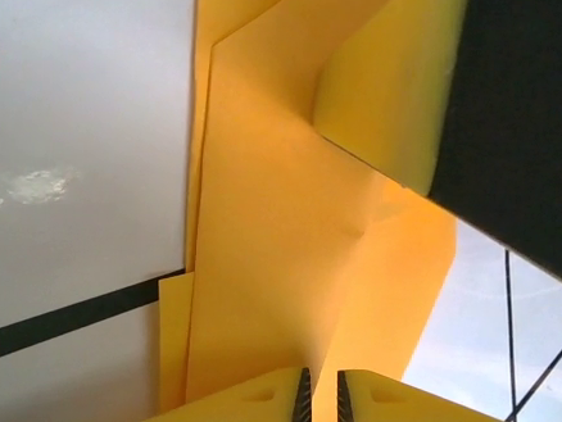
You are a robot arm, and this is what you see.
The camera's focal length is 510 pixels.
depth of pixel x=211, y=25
9.3 cm or so.
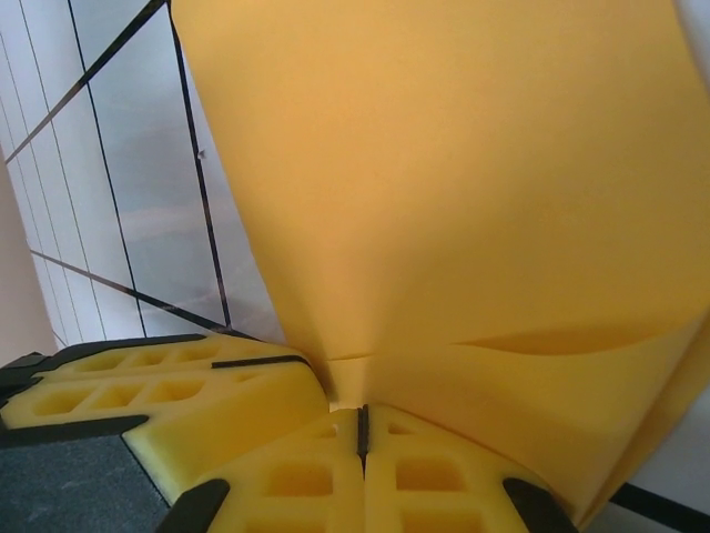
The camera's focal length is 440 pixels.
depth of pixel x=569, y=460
6.2 cm or so.
